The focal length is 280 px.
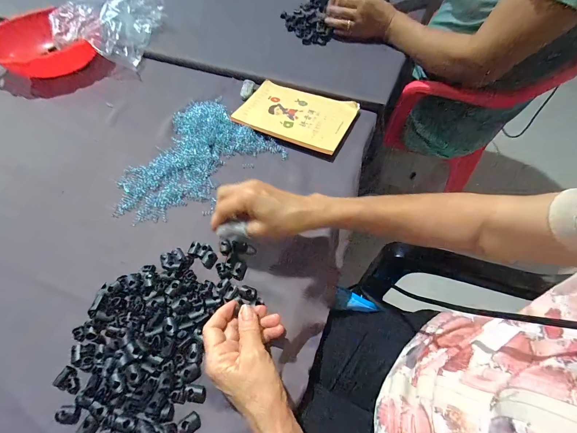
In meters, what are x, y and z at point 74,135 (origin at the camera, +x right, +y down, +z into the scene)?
(-0.408, -0.153, 0.537)

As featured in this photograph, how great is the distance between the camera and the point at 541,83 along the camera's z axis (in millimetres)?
560

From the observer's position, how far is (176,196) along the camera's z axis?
0.449 m

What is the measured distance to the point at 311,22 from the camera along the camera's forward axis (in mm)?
710

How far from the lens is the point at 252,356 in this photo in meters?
0.262

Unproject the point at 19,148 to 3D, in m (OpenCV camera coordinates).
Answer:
(-0.485, -0.123, 0.509)

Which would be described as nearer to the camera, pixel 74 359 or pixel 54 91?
pixel 74 359

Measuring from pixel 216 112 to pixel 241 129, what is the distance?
0.213 feet

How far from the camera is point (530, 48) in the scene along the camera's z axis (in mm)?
489

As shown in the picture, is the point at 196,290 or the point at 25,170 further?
the point at 25,170

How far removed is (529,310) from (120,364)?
42.1 centimetres

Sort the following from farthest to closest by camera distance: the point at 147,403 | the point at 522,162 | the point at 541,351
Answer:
1. the point at 522,162
2. the point at 147,403
3. the point at 541,351

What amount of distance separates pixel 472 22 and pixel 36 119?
2.904 ft

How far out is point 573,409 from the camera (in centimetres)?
18.6

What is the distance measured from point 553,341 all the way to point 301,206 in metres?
0.243

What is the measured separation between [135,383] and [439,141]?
0.810m

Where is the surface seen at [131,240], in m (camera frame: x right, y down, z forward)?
(-0.251, 0.038, 0.453)

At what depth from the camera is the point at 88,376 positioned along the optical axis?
1.021 ft

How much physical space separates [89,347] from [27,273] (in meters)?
0.184

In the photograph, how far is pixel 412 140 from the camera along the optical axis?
0.766 metres

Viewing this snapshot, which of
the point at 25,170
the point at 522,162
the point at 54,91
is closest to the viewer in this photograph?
the point at 25,170

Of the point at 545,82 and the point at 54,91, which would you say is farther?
the point at 54,91

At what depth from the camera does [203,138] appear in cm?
50.2
